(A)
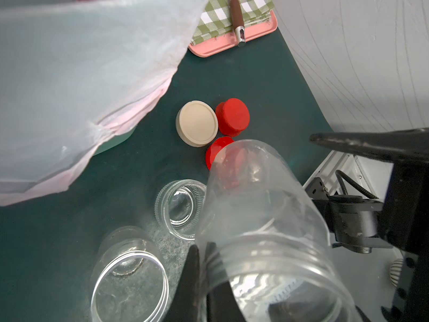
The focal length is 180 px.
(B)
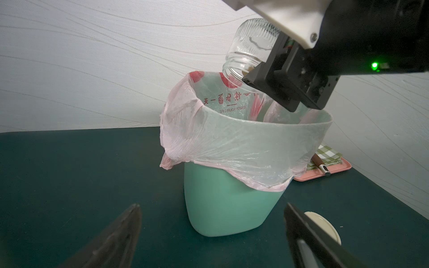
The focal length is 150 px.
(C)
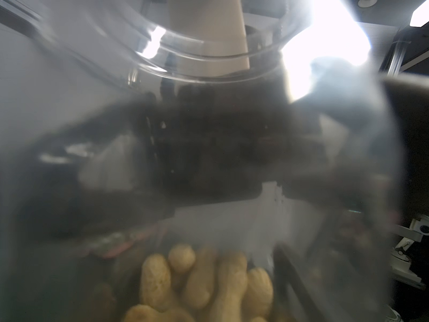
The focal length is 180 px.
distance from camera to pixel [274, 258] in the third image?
Approximately 4.4 in.
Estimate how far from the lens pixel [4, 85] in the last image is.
That's 17.7 in.
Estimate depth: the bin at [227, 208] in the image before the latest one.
Its depth is about 9.6 in.
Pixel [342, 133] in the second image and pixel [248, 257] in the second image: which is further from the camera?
Pixel [342, 133] in the second image is further.
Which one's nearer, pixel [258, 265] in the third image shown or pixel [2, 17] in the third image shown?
Pixel [258, 265] in the third image shown is nearer the lens.
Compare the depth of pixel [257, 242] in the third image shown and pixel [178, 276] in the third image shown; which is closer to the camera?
Pretty sure it's pixel [178, 276] in the third image shown.
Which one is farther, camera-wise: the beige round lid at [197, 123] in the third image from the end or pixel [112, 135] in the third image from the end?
The beige round lid at [197, 123] in the third image from the end, I'd say.
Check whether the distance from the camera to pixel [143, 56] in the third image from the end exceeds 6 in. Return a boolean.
False
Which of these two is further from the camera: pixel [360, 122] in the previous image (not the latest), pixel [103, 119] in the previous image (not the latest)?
Pixel [360, 122] in the previous image (not the latest), by depth.
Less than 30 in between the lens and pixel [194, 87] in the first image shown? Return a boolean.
True
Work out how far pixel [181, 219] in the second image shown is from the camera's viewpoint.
12.5 in, roughly.
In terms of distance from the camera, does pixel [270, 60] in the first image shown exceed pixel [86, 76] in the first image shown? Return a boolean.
True
